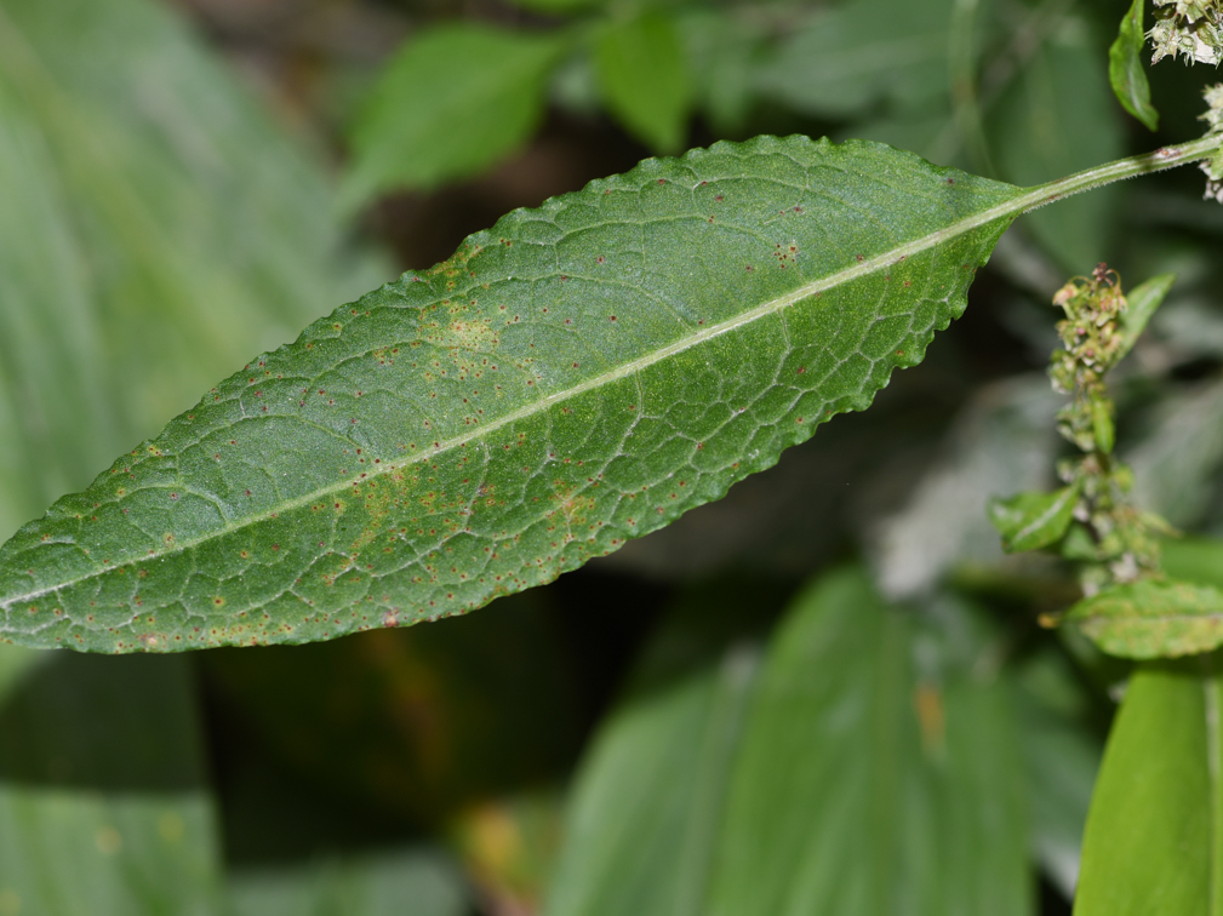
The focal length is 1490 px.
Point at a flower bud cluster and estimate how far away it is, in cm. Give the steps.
Pixel: (1093, 433)
Endpoints: (1083, 279), (1112, 583)
Apparent size = sqrt((1112 - 1083)^2 + (583 - 279)^2) = 305 px
Real size ≈ 2.7 cm
Depth = focal length * real size / apparent size = 1490 * 2.7 / 305 = 13.2 cm
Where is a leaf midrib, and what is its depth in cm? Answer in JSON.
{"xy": [555, 396], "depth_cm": 12.0}
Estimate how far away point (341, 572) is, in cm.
11.8
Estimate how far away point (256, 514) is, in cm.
11.7
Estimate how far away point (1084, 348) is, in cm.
12.6
